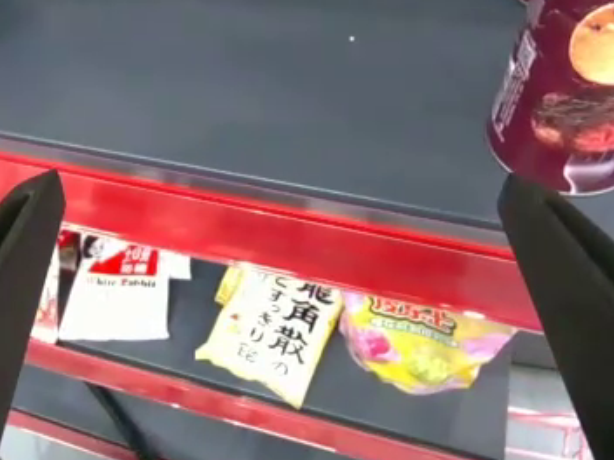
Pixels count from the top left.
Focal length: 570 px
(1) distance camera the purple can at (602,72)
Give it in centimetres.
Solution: about 20.9 centimetres
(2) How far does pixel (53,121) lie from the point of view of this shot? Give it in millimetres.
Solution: about 296 millimetres
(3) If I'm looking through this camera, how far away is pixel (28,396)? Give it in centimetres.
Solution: about 104.0 centimetres
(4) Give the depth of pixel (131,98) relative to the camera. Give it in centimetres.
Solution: about 30.4 centimetres
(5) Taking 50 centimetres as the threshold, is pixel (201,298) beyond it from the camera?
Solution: yes
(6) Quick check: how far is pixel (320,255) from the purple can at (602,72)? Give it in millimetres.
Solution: about 133 millimetres
